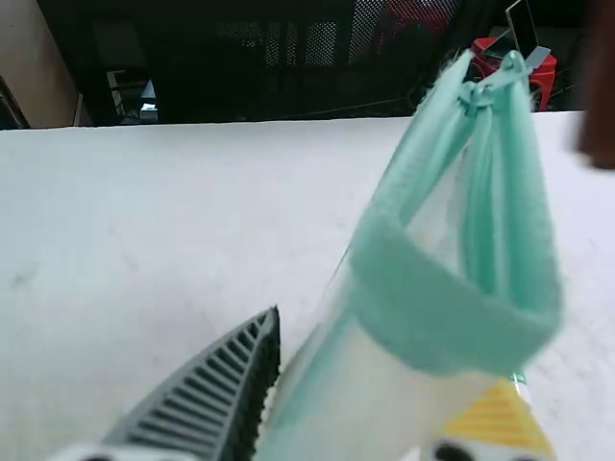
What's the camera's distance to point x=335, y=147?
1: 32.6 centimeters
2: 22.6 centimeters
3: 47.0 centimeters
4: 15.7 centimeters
3: 47.0 centimeters
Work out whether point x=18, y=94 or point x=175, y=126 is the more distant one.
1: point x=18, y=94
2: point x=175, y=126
1: point x=18, y=94
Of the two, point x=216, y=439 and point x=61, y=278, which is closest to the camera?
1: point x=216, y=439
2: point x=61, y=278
1: point x=216, y=439
